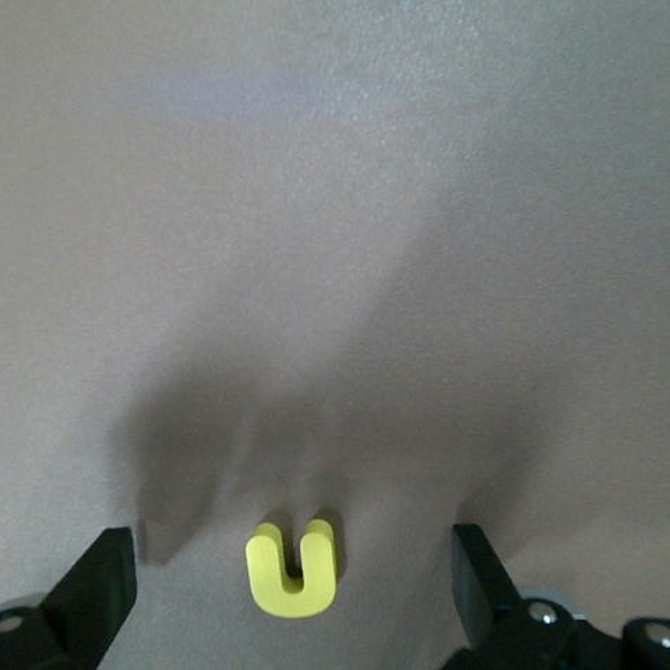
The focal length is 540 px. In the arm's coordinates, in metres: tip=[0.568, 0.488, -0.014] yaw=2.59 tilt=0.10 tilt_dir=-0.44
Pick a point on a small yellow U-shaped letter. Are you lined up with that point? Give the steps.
Small yellow U-shaped letter: pixel (285, 596)
Where the gripper would land: (294, 533)
Error right in the image ≈ 0.000 m
Error up in the image ≈ -0.008 m
Image right, in the arm's axes = (cos(yaw), sin(yaw)) = (cos(2.59), sin(2.59)) = (-0.852, 0.524)
Image up, in the arm's axes = (-sin(yaw), cos(yaw)) = (-0.524, -0.852)
Move = error right × image right + error up × image up = 0.000 × (-0.852, 0.524) + (-0.008) × (-0.524, -0.852) = (0.004, 0.007) m
New position = tip + move = (0.568, 0.488) + (0.004, 0.007) = (0.572, 0.495) m
Distance to move = √(0.004² + 0.007²) = 0.008 m
Lined up (within 0.02 m)? 0.008 < 0.02, so yes
